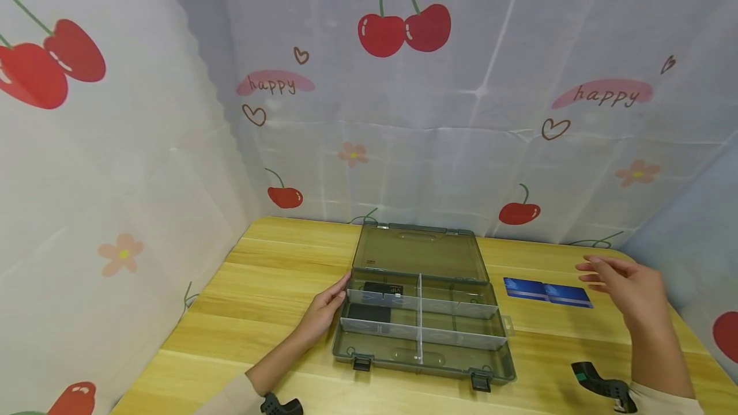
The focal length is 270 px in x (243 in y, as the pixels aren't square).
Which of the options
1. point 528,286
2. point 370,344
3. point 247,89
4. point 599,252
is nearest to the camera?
point 370,344

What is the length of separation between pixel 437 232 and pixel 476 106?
37.4cm

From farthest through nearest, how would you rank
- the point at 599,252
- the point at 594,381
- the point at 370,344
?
1. the point at 599,252
2. the point at 370,344
3. the point at 594,381

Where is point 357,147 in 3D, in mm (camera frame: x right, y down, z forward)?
(-20, -148, 615)

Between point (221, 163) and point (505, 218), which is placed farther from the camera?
point (505, 218)

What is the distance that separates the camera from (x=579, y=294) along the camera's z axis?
59.4 cm

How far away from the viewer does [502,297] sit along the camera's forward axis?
593 millimetres

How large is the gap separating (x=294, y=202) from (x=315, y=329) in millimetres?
393

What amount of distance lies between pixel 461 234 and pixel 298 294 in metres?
0.449

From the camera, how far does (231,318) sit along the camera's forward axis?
1.806 ft

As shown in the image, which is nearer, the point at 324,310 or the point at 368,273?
the point at 324,310

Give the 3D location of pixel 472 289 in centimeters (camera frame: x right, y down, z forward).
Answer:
(22.9, 19.6, 59.5)

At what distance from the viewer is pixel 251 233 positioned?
2.464 ft

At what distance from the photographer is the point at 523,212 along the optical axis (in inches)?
26.89

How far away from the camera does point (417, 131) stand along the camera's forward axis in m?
0.564

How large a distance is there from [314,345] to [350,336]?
0.068 metres

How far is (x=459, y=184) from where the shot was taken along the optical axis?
2.101 ft

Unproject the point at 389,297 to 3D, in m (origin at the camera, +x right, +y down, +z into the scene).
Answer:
(0.046, 0.203, 0.560)

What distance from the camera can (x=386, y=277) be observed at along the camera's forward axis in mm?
617

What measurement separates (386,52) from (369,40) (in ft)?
0.112

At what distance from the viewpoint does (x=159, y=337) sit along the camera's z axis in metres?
0.508

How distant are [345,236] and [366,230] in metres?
0.061

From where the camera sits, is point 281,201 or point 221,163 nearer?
point 221,163
